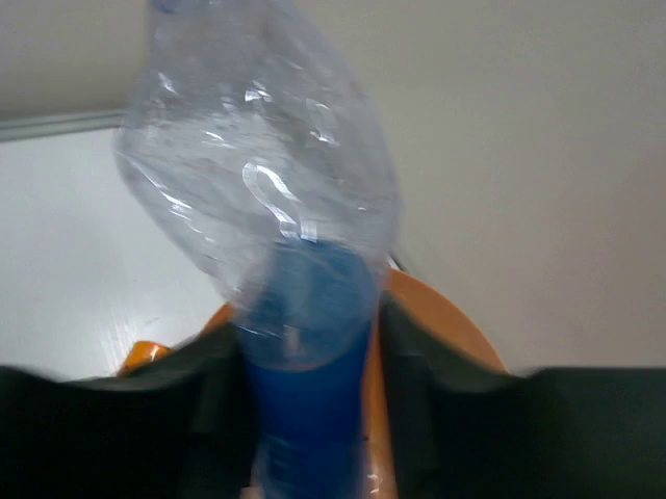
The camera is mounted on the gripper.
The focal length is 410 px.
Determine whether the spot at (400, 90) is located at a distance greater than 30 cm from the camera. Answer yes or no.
yes
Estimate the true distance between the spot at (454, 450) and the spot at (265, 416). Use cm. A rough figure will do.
7 cm
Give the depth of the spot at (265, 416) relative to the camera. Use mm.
108 mm
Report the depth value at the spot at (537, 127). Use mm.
400 mm
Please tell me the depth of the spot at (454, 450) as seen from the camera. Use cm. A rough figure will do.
5 cm
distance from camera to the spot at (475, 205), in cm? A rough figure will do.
50 cm
